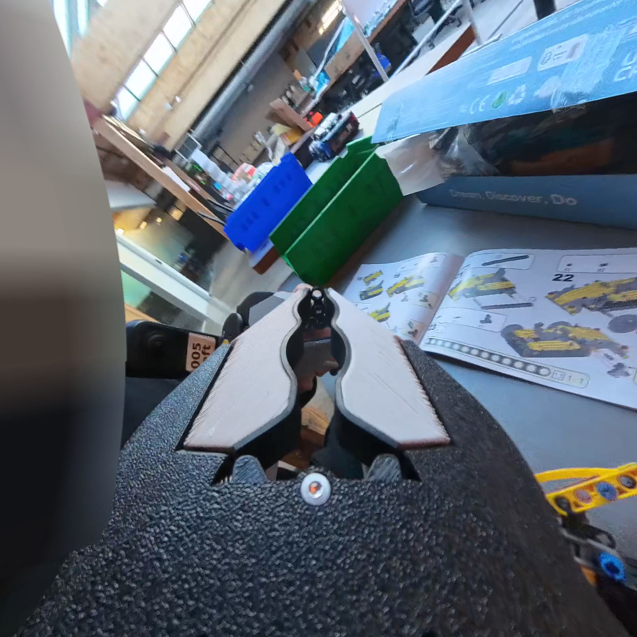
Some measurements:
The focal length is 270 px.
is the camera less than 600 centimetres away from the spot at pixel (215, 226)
Yes.
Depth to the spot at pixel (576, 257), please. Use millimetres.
~225 millimetres.
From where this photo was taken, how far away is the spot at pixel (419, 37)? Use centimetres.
~374 centimetres.
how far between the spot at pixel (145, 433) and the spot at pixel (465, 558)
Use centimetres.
~7 centimetres.
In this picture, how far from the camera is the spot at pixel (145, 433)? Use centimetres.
~7 centimetres.
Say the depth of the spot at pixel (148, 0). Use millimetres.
~3625 millimetres.
